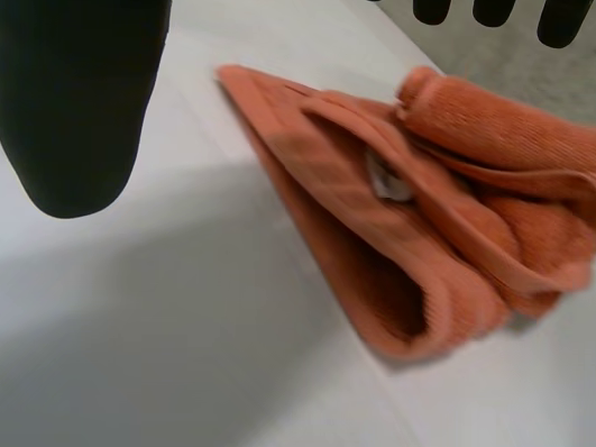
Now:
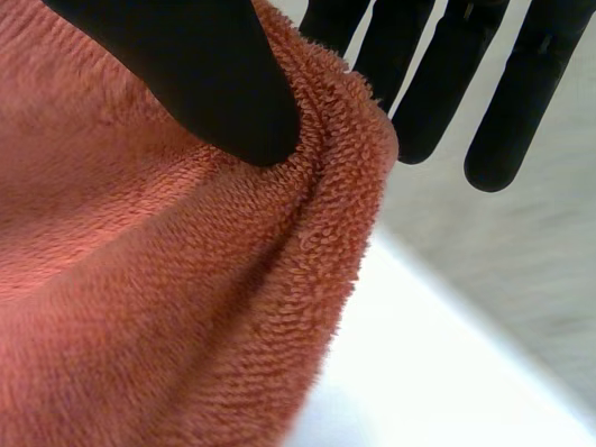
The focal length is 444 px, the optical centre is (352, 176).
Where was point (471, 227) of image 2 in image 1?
[515, 58]
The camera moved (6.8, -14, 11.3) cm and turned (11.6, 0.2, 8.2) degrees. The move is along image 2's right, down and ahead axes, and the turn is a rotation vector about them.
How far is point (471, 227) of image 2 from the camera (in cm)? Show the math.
Match in image 1: (515, 58)
Lens distortion: small
With the camera's turn undone = (515, 58) rotated by (-11.6, -0.2, -8.2) degrees = (496, 129)
Disparity in y = 129 − 227 = -98 px
Pixels from centre = 129 − 176 = -47 px
Depth = (focal length × move down − pixels from centre × move ahead) / disparity = (444 × (-14) − (-47) × 11.3) / (-98) = (-6216 − (-531.1)) / (-98) = -5684.9 / (-98) = 58.0 cm
